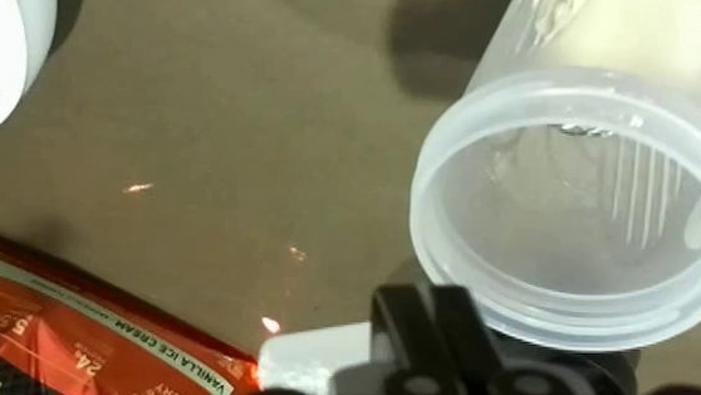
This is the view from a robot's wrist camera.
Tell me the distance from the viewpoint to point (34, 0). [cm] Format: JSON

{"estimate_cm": 36.8}

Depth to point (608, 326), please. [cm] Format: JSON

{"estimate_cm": 28.8}

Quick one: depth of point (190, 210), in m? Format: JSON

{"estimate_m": 0.507}

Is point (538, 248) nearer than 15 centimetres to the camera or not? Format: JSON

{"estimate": false}

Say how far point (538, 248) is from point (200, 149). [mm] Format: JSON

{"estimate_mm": 224}

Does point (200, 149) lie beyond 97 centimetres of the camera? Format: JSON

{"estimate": false}

